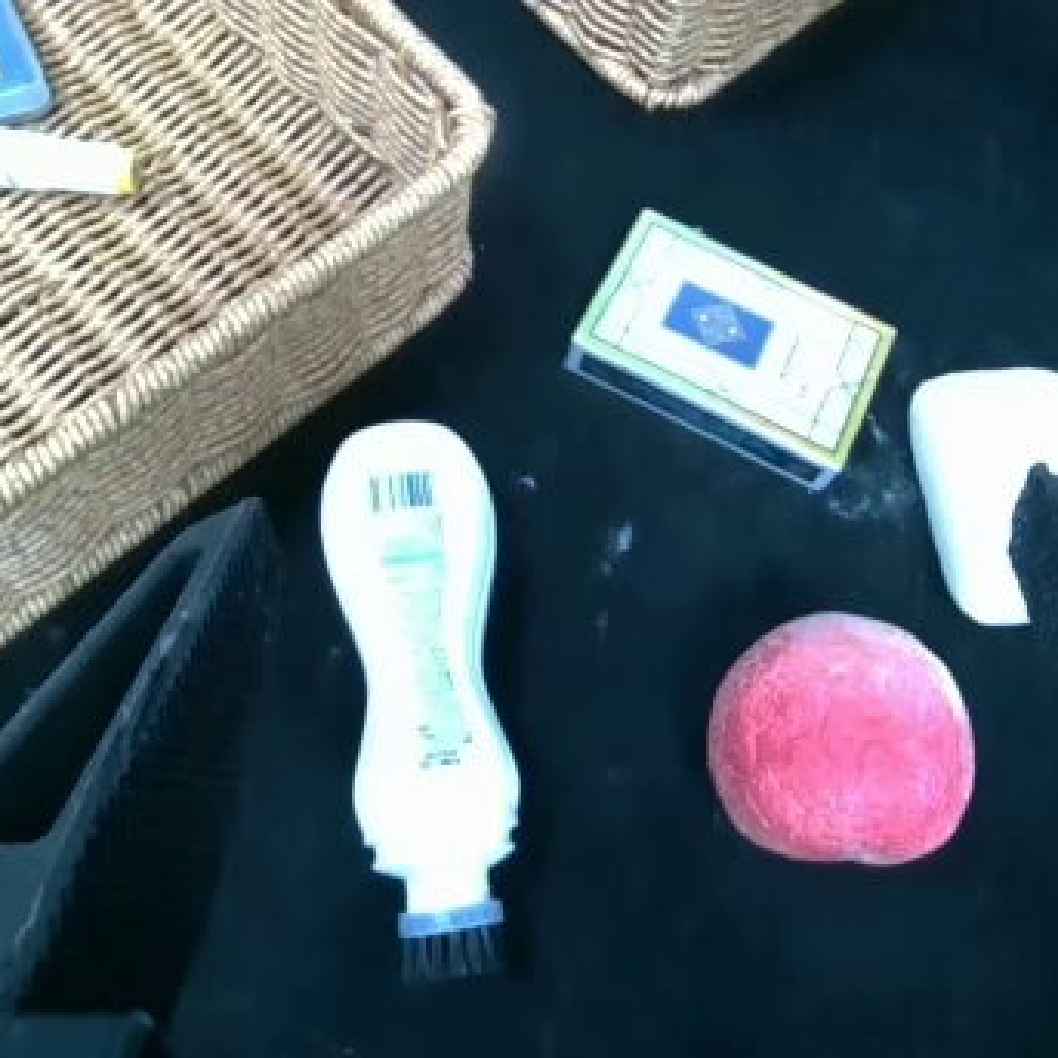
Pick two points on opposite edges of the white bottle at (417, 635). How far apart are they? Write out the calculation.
True size ≈ 14.7 cm
Edge pixels: (398, 423), (449, 976)
Size in pixels = √((449 − 398)² + (976 − 423)²) = 555 px
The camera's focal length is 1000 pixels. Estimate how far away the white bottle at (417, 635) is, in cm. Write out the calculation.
Depth = focal length × true size / size in pixels = 1000 × 14.7 / 555 = 26.5 cm
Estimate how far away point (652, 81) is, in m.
0.372
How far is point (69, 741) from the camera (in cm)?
8.4
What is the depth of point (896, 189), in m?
0.387
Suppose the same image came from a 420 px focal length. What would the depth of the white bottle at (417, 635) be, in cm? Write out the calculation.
Depth = focal length × true size / size in pixels = 420 × 14.7 / 555 = 11.1 cm
